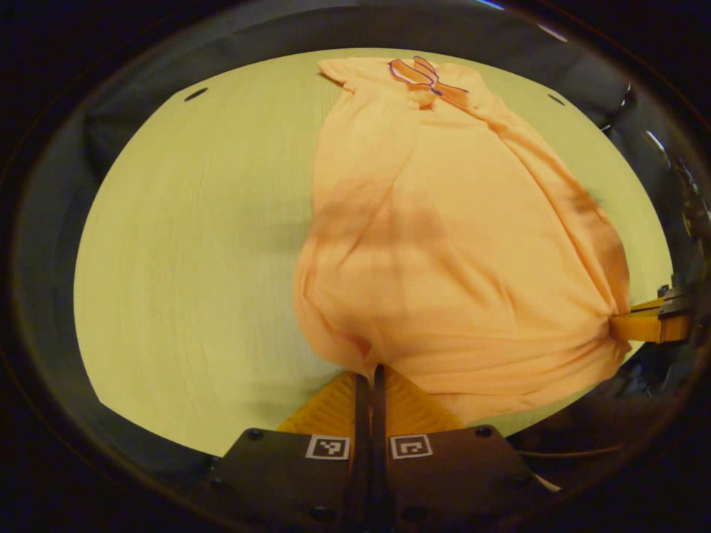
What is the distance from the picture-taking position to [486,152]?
0.585ft

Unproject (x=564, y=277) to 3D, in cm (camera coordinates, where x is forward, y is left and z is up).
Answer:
(14.0, -17.3, -0.9)

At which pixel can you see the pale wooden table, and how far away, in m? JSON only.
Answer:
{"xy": [192, 244], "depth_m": 0.162}

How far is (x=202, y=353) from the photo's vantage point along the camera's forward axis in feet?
0.447

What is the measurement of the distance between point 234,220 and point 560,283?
0.880 ft

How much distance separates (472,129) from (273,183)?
0.208m

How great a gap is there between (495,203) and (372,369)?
0.166 metres

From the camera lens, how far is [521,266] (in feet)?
0.472

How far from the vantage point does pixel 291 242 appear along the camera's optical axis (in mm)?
158

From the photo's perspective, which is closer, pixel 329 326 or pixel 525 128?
pixel 329 326

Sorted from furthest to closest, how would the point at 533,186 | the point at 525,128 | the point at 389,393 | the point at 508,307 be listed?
the point at 525,128, the point at 533,186, the point at 508,307, the point at 389,393

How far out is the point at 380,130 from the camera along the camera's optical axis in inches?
7.18

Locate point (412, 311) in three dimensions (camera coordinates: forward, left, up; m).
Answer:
(0.137, -0.034, -0.031)

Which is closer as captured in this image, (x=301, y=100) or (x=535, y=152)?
(x=535, y=152)

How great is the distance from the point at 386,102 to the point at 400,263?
0.207 metres

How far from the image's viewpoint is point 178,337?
0.139m

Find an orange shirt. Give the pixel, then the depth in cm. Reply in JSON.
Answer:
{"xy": [458, 237], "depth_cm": 15.1}

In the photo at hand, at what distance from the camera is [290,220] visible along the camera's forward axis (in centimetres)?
16.4

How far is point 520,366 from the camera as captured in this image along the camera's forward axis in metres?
0.126
